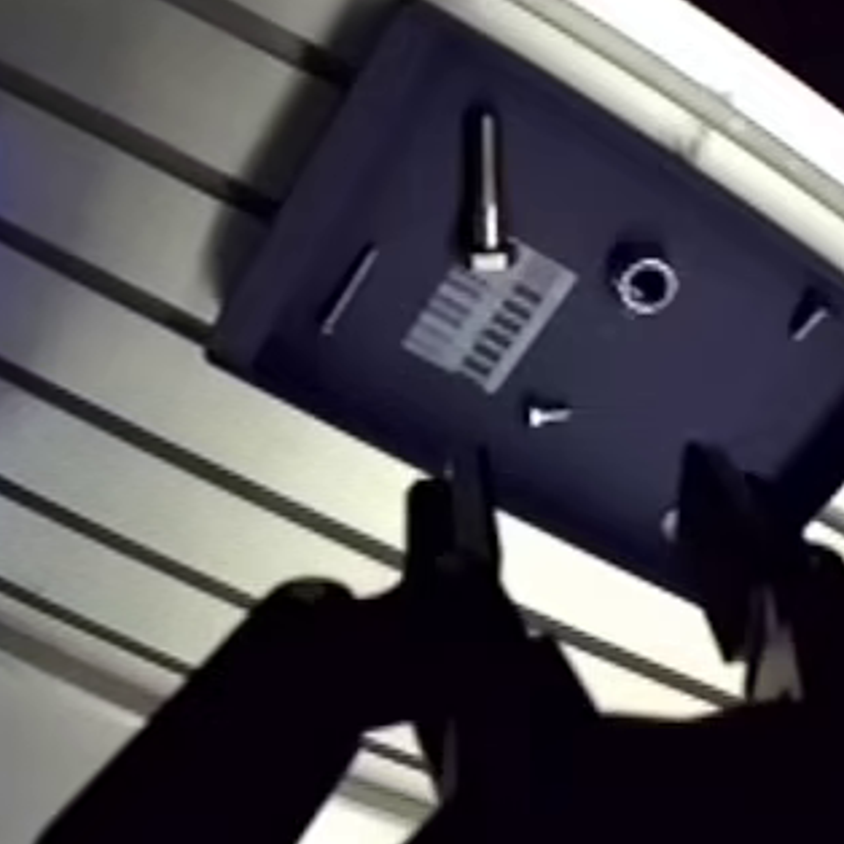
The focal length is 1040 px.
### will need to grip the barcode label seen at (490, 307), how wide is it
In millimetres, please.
36 millimetres

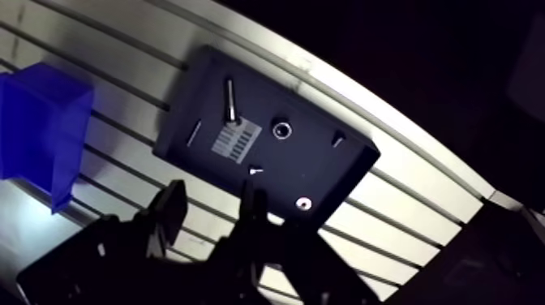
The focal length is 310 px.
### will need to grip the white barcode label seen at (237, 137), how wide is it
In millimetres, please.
36 millimetres

